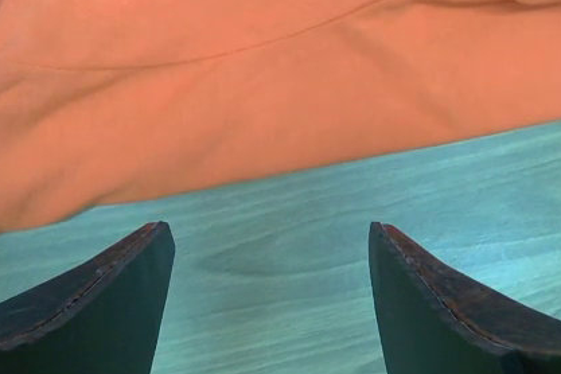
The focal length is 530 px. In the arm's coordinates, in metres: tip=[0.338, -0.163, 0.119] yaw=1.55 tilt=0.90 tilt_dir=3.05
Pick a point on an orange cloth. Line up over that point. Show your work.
Orange cloth: pixel (201, 16)
Going straight down, the gripper lands at: (259, 212)
Error right in the picture ≈ -0.026 m
Error up in the picture ≈ 0.086 m
Picture right, in the arm's axes = (cos(yaw), sin(yaw)) = (cos(1.55), sin(1.55)) = (0.021, 1.000)
Picture up, in the arm's axes = (-sin(yaw), cos(yaw)) = (-1.000, 0.021)
Move = error right · picture right + error up · picture up = -0.026 · (0.021, 1.000) + 0.086 · (-1.000, 0.021) = (-0.087, -0.024) m
Goal = tip + move = (0.338, -0.163) + (-0.087, -0.024) = (0.251, -0.187) m
Distance to move = √((-0.087)² + (-0.024)²) = 0.090 m
Lined up before moving (within 0.02 m)? 0.090 ≥ 0.02, so no
